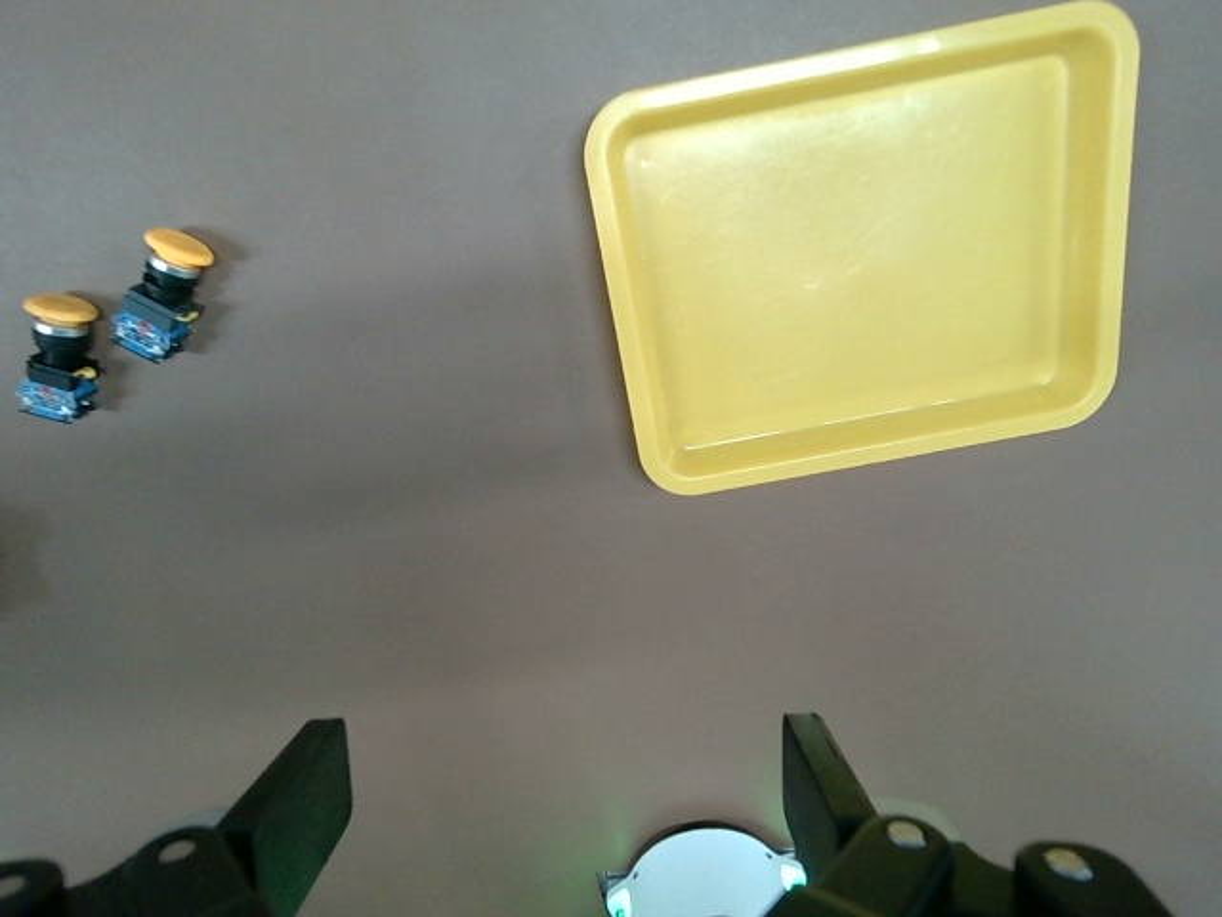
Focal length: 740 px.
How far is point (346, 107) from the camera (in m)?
0.46
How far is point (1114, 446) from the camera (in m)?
0.55
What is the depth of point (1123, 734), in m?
0.65
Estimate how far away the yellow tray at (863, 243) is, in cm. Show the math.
Real span ~ 33.2 cm
Edge pixels: (612, 300), (1126, 204)
Span in the image = sqrt((1126 - 612)**2 + (300 - 204)**2) = 523 px
Depth = focal length * real span / span in the image = 740 * 33.2 / 523 = 47.0 cm
